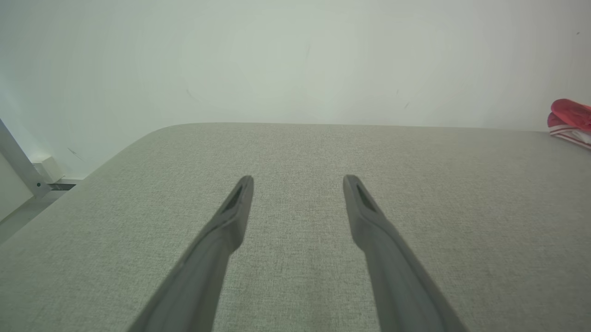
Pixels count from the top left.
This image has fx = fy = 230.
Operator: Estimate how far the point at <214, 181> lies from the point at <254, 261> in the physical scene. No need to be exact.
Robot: 13 cm
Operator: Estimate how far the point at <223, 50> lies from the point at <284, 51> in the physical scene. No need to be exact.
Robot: 15 cm
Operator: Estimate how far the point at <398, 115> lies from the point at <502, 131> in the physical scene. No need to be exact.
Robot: 24 cm
